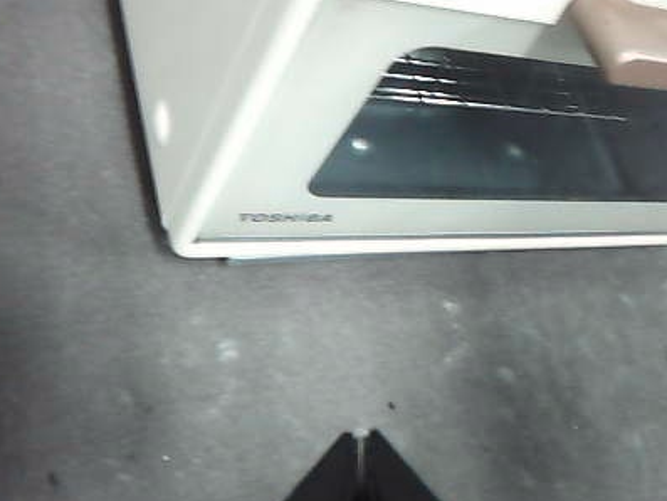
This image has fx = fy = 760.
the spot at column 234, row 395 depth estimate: 32.5cm
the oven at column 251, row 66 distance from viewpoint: 22.7cm
